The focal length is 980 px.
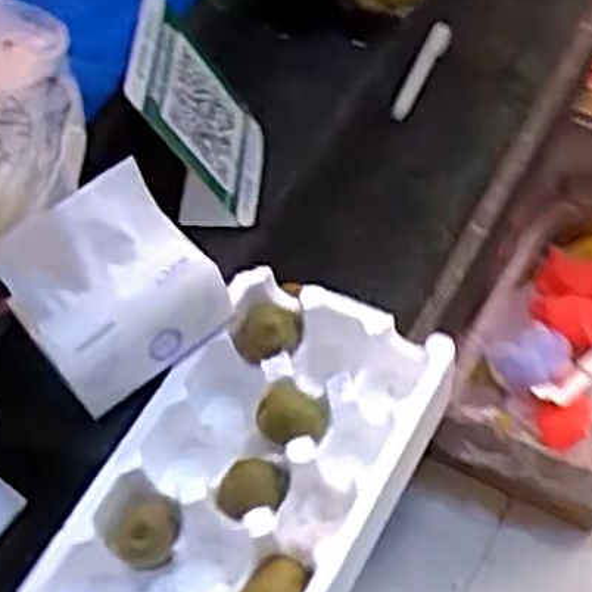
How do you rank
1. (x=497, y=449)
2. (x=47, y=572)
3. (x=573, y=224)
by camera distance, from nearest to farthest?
(x=47, y=572), (x=497, y=449), (x=573, y=224)

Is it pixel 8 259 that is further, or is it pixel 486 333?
pixel 486 333

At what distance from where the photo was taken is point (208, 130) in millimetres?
810

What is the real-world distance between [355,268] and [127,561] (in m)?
0.327

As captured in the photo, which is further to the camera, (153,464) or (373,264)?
(373,264)

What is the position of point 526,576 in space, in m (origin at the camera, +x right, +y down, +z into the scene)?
(0.381, 0.464, 1.570)

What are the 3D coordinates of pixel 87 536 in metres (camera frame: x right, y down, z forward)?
(-0.146, 0.169, 0.685)

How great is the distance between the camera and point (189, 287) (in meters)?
0.718

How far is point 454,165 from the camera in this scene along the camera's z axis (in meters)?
0.982

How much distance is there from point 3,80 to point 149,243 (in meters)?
0.179

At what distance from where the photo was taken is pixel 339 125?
91.6 centimetres

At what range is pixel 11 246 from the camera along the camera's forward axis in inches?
27.52

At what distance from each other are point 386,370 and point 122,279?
0.221 m

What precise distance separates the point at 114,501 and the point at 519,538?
1.073 metres

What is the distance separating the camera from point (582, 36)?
1015mm

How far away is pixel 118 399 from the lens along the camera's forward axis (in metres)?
0.725

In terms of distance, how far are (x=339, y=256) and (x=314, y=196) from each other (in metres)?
0.060

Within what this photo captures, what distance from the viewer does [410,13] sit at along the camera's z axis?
38.68 inches

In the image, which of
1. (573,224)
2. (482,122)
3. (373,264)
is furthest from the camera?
(573,224)

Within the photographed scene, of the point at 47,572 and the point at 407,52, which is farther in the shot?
the point at 407,52

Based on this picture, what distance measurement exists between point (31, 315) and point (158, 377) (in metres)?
0.100

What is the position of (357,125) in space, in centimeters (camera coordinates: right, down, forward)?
(5.8, -15.8, 93.1)

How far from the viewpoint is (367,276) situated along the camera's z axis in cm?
87.2
